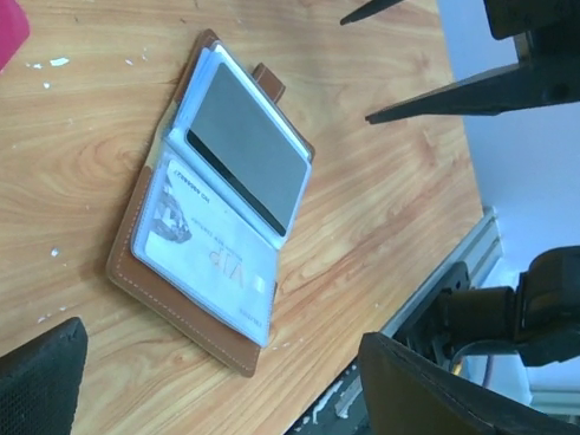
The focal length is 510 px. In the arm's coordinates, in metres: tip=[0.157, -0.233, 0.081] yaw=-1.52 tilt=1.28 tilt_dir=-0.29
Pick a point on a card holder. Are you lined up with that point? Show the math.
Card holder: at (219, 339)
Spot straight below the gripper: (80, 354)
Error right in the picture ≈ 0.069 m
Error up in the picture ≈ 0.014 m
Picture right, in the arm's axes = (cos(yaw), sin(yaw)) = (cos(-1.52), sin(-1.52)) = (0.051, -0.999)
Picture up, in the arm's axes = (-sin(yaw), cos(yaw)) = (0.999, 0.051)
Move = error right * picture right + error up * picture up = 0.069 * (0.051, -0.999) + 0.014 * (0.999, 0.051) = (0.018, -0.068) m
Target = tip + move = (0.157, -0.233) + (0.018, -0.068) = (0.175, -0.301) m
Distance to move = sqrt(0.018^2 + (-0.068)^2) = 0.070 m
Lined up (within 0.02 m)? 0.070 >= 0.02, so no
